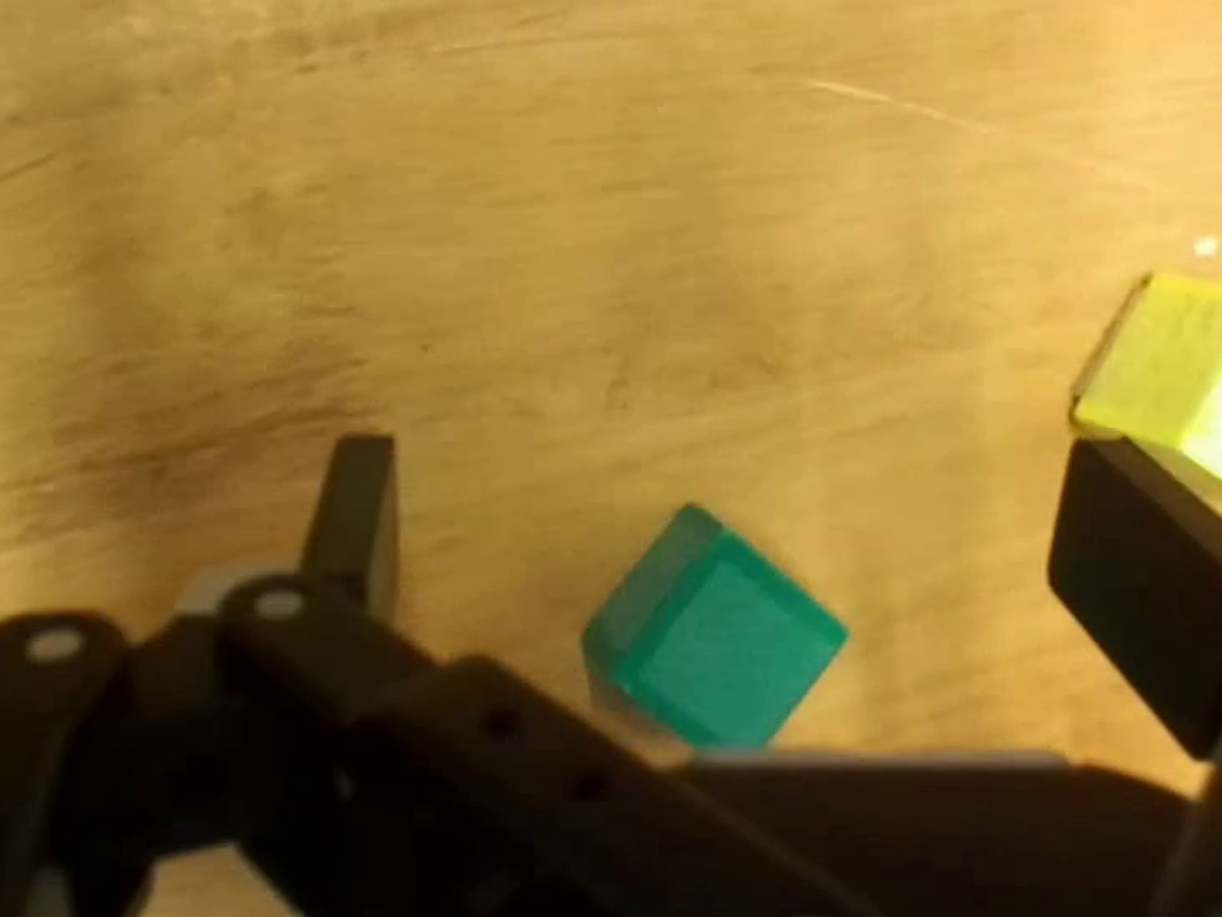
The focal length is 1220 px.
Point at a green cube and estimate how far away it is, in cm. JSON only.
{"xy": [735, 638], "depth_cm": 20.5}
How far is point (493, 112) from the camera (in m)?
0.217
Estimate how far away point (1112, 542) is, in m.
0.148
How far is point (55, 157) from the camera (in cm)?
20.8
